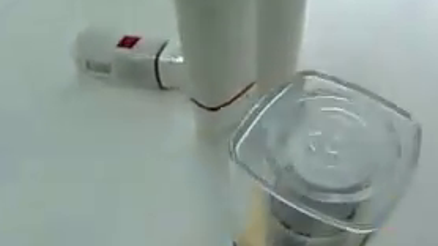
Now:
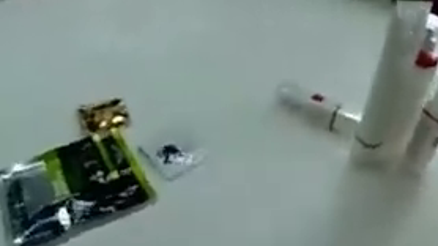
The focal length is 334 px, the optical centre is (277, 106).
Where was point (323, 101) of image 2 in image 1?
[137, 46]
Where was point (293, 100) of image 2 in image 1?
[96, 56]
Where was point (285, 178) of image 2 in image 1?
[88, 211]
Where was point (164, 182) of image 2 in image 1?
out of view
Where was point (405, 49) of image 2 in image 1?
out of view
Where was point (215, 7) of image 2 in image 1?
out of view
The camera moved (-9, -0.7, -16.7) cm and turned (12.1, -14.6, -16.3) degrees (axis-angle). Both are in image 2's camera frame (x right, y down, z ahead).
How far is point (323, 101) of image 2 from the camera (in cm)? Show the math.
In image 1: (137, 46)
Lens distortion: too large to triangulate
Depth by eye: about 41.4 cm
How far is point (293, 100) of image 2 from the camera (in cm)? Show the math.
In image 1: (96, 56)
Lens distortion: too large to triangulate
Depth by eye: about 42.6 cm
